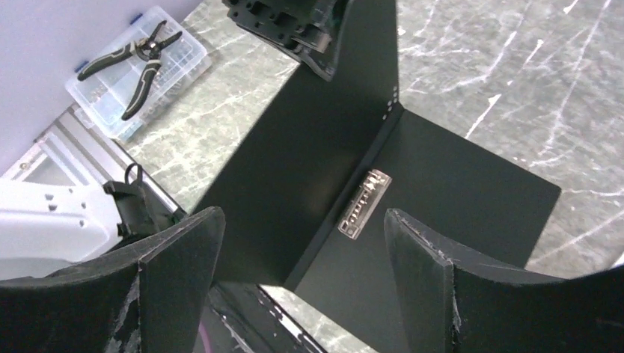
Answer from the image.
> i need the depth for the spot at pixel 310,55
approximately 20.8 cm
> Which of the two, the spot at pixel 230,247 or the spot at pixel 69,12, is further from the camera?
the spot at pixel 69,12
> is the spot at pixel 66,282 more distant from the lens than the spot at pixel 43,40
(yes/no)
no
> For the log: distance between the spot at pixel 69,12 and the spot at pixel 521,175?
approximately 67.5 cm
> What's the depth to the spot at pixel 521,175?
approximately 43.3 cm
